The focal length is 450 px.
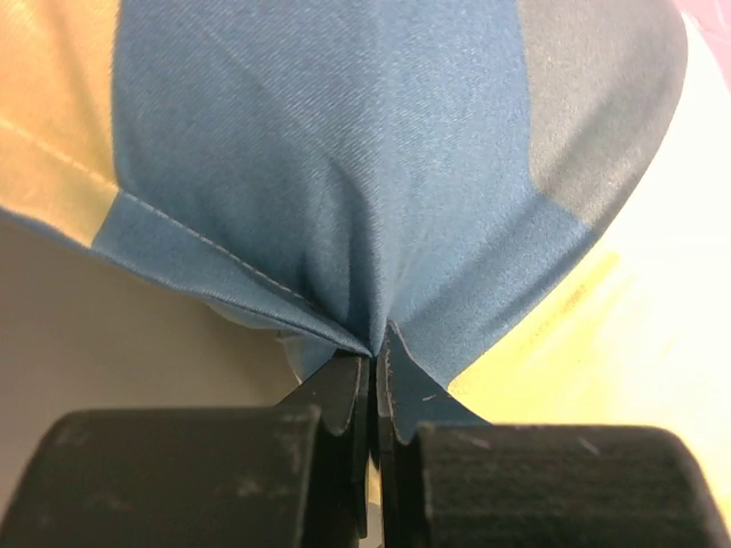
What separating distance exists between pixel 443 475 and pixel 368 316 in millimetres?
105

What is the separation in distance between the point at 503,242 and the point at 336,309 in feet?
0.256

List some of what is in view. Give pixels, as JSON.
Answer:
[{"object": "blue pillowcase", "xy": [343, 171]}]

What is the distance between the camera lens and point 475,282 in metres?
0.178

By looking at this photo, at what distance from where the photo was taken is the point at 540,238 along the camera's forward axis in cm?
18.6

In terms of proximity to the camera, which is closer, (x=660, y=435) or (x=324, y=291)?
(x=660, y=435)

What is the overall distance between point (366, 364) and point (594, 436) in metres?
0.076

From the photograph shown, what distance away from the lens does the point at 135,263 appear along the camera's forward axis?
0.148 metres

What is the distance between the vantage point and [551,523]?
3.0cm

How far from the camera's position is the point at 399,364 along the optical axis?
0.105 metres

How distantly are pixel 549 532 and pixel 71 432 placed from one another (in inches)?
1.41

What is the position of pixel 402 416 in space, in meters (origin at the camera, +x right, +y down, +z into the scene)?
(0.006, 0.023, 0.076)

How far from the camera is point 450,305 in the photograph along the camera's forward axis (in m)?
0.174

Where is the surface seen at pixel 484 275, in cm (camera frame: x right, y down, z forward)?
(4.7, -0.1, 17.9)

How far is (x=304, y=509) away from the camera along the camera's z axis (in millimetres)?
33

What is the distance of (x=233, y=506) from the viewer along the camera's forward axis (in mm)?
31

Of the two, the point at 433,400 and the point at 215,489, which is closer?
the point at 215,489

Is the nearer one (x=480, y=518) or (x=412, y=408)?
(x=480, y=518)
